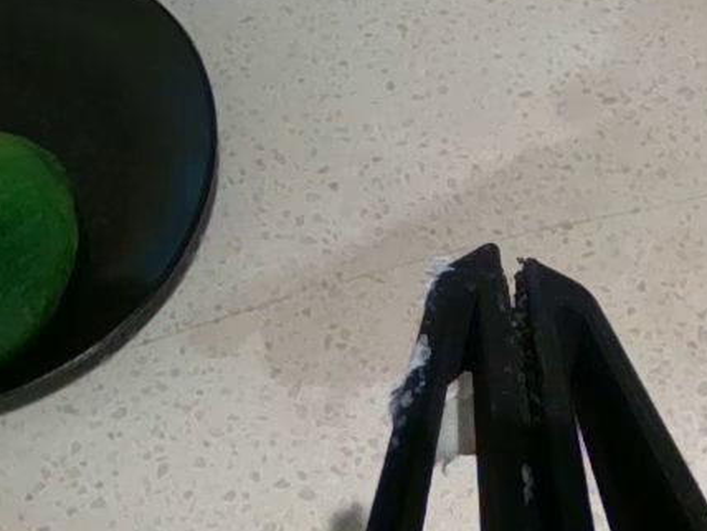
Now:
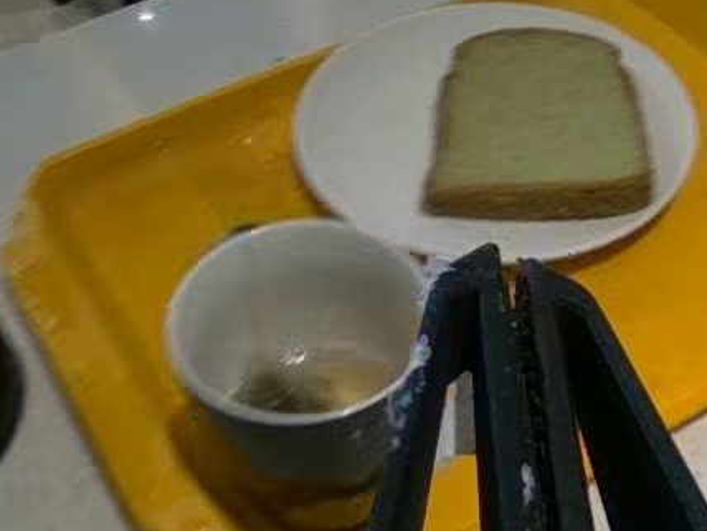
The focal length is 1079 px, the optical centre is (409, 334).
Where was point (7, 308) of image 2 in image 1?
out of view
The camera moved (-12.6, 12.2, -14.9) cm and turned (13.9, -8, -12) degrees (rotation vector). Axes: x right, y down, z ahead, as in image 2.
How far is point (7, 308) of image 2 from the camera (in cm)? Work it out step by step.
Match in image 1: out of view, so can't triangulate
Depth by eye ≈ 49.8 cm
